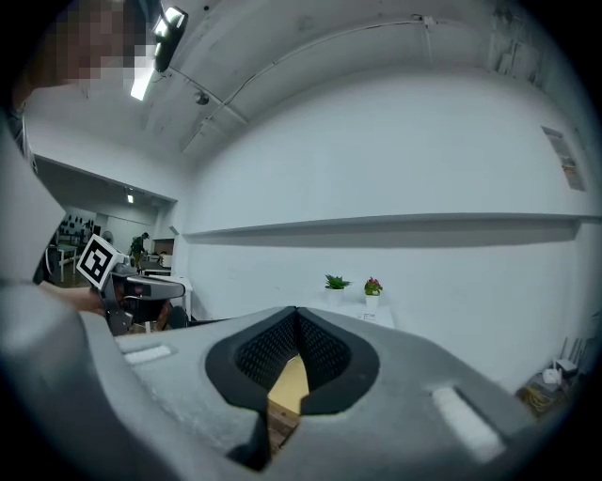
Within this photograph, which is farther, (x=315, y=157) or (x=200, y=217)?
(x=200, y=217)

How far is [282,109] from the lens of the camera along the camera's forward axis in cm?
122.4

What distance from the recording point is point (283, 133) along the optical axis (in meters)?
1.129

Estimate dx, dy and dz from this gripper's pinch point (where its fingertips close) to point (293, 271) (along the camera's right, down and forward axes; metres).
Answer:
(-0.049, 0.195, 0.932)

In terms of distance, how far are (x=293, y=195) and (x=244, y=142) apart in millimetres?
1146

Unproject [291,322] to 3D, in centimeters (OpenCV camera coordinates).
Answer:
(-0.8, 6.1, 9.5)

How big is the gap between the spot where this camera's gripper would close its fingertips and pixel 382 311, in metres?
0.693

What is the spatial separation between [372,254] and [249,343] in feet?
2.881

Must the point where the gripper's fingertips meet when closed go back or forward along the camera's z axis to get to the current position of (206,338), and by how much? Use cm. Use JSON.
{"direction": "back", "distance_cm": 5.0}

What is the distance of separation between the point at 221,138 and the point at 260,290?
2.228m

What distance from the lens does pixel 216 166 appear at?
165.6 centimetres

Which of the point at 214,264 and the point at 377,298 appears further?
the point at 214,264

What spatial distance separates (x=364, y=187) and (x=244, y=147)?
1435 mm

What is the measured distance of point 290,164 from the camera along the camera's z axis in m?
1.023

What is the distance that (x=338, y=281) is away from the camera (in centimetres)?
72.3

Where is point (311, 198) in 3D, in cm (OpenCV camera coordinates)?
(6.7, -25.8, 89.2)

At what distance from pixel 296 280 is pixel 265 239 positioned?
456mm

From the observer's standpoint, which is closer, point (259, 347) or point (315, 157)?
point (259, 347)

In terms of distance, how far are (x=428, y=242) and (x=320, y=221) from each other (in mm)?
664

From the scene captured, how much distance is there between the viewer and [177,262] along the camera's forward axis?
1.846 meters

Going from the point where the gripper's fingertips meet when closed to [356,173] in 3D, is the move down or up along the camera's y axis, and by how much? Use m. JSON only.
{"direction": "up", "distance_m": 0.443}

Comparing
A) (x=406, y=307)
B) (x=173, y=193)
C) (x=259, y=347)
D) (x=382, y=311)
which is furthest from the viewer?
(x=173, y=193)

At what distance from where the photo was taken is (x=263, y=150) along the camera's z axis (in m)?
1.211

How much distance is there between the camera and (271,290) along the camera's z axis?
110.5 centimetres

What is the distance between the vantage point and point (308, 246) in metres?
1.014

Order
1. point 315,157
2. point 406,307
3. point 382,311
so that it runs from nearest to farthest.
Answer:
point 382,311, point 406,307, point 315,157

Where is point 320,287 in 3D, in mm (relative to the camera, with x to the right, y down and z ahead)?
(127, 328, 928)
